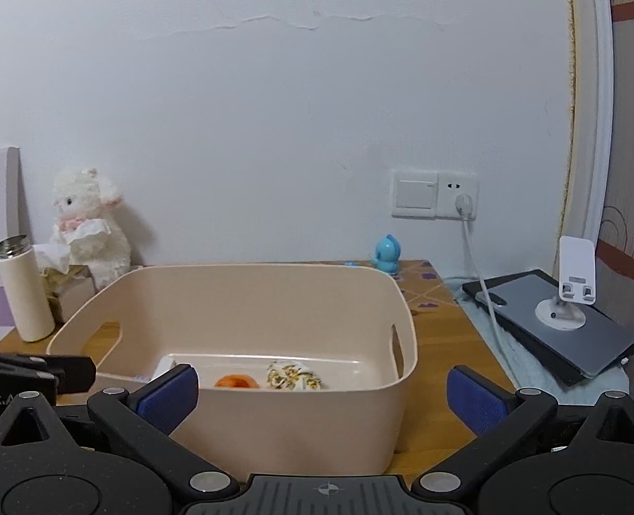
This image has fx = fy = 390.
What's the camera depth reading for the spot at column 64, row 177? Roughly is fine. 58 centimeters
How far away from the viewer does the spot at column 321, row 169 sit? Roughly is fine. 69 centimeters
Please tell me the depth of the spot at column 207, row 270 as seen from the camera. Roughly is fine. 42 centimeters
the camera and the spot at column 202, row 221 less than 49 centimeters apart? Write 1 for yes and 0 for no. 0
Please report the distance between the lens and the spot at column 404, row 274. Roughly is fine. 68 centimeters
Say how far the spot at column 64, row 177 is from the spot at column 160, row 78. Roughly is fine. 25 centimeters
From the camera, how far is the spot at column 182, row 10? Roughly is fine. 57 centimeters
